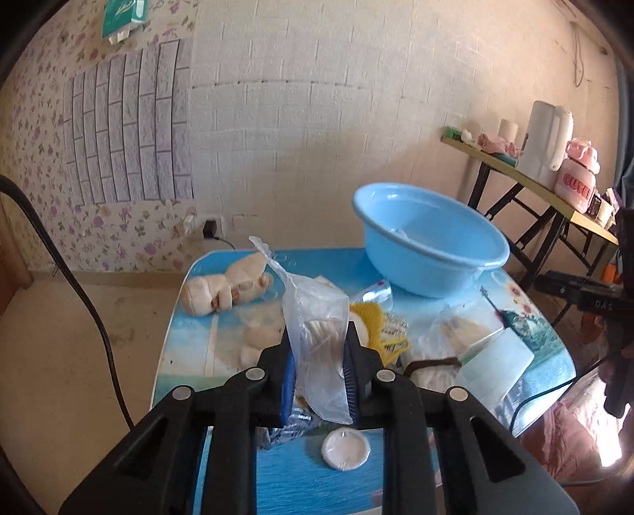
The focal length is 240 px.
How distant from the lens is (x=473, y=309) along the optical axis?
30.5cm

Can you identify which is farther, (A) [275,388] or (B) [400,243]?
(B) [400,243]

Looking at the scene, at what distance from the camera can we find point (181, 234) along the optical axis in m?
0.853

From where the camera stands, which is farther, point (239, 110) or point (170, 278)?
point (170, 278)

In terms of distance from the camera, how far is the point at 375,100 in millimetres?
638

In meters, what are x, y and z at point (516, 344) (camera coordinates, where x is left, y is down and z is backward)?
(-0.244, 0.098, -0.213)

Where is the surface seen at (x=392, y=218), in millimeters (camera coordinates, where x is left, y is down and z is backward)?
(-137, -86, -427)

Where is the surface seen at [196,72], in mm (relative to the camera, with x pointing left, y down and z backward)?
(374, -594, -501)

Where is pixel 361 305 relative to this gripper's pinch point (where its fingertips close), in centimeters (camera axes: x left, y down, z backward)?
(-4.0, 0.2, -8.5)

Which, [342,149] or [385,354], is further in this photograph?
[342,149]

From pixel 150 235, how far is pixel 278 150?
0.627 m

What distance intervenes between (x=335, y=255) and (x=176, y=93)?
728 mm

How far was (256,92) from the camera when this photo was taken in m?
0.587

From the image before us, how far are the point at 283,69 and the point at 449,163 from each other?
2.258ft

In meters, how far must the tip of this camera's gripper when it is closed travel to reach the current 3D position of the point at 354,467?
0.125

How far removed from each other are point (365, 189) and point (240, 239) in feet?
2.154

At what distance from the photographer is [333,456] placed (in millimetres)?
145

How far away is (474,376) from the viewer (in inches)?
7.28

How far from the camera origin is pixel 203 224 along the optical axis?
841 millimetres

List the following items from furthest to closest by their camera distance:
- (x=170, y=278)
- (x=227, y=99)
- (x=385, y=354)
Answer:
1. (x=170, y=278)
2. (x=227, y=99)
3. (x=385, y=354)

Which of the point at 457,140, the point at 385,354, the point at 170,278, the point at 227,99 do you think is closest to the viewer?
the point at 385,354

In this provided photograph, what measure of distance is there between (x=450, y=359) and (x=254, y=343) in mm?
189

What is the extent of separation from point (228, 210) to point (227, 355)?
705mm

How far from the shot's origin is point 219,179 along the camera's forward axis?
748mm

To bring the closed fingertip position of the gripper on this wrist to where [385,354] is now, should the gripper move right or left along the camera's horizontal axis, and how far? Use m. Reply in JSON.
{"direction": "right", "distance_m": 0.064}

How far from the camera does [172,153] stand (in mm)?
654

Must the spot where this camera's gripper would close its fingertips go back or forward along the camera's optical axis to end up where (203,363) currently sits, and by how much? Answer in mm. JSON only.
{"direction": "forward", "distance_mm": 81}
